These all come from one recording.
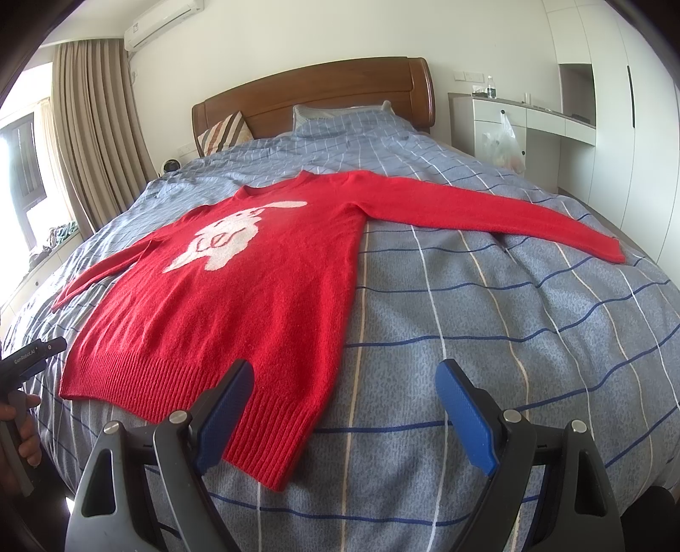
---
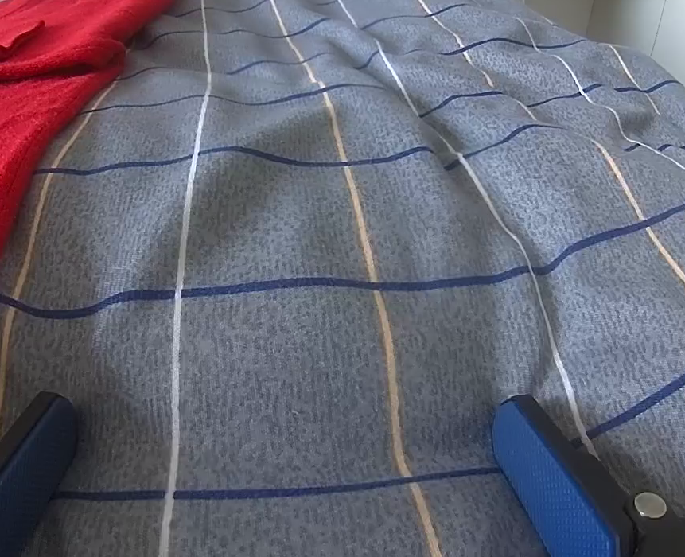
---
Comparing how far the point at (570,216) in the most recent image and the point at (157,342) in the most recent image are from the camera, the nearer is the point at (157,342) in the most recent image.
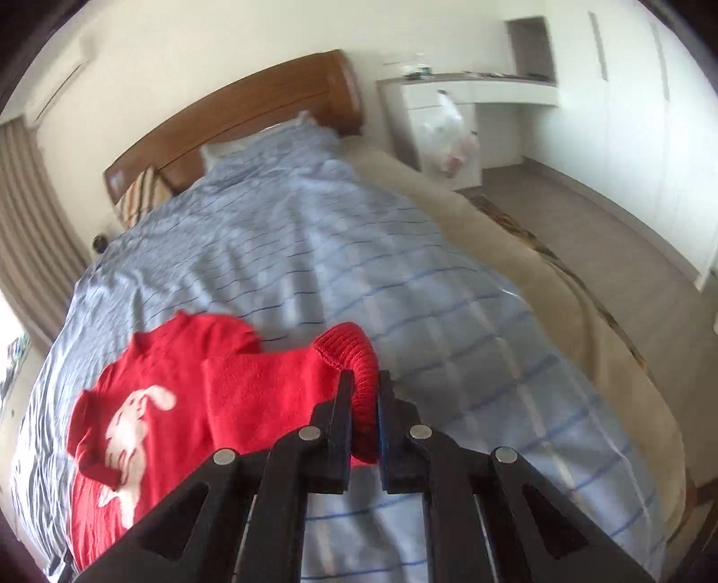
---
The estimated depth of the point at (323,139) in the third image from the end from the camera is 1.087 m.
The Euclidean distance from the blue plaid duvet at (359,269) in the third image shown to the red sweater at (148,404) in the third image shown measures 0.325 m.
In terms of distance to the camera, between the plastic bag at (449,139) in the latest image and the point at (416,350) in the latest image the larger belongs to the plastic bag at (449,139) in the latest image.
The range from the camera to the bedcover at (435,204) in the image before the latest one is 0.134 m.
